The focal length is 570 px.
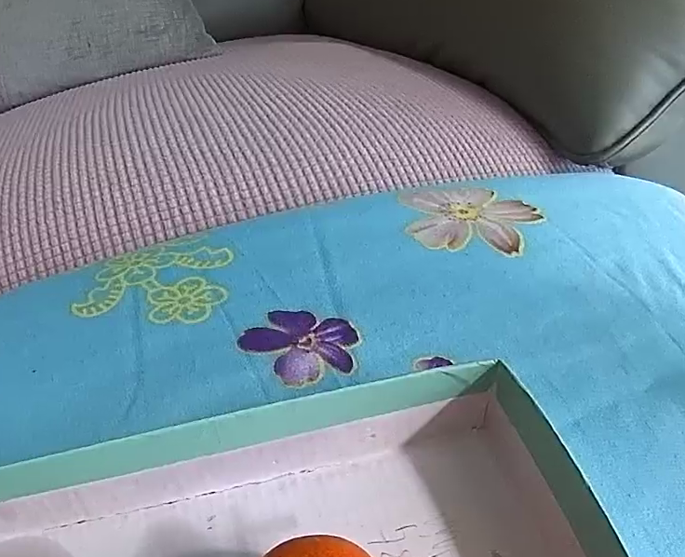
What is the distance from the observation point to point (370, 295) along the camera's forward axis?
253mm

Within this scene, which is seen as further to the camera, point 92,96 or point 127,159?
point 92,96

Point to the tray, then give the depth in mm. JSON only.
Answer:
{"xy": [156, 462], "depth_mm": 161}

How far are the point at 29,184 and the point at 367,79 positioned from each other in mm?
295

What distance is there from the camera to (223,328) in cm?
23.7

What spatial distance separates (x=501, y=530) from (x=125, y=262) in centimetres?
22.3

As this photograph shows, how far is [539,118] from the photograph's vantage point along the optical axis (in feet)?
1.491

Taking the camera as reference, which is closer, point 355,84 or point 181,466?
point 181,466

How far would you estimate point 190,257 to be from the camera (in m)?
0.283

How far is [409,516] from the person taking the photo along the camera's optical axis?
163 mm

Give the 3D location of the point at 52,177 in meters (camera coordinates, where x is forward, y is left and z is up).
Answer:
(0.379, 0.206, 0.085)

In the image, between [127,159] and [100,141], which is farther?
[100,141]

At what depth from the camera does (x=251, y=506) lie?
166 millimetres

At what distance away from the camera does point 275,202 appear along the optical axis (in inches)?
14.06

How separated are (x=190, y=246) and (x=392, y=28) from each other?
18.17 inches

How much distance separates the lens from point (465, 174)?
1.303 feet

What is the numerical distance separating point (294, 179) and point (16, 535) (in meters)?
0.273

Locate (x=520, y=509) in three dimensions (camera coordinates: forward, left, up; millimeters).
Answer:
(164, -59, -69)
